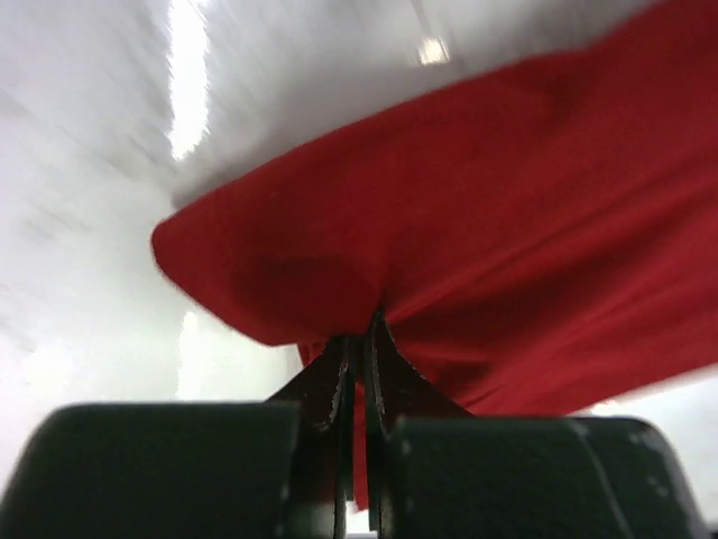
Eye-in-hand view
(1) camera distance: the surface at (553, 380) less than the surface at (420, 206)?
Solution: No.
(2) Estimate the distance from the camera to the surface at (144, 375). No need to be exact.
Solution: 16 centimetres.
(3) Is the camera closer to the surface at (342, 320) than to the surface at (419, 83)?
Solution: No.
(4) how far the surface at (144, 375) from the surface at (342, 320)
No need to be exact.
Solution: 8 centimetres.
(5) What's the z-distance of the surface at (614, 109) from the camera? No need to be exact.
Solution: 11 centimetres.
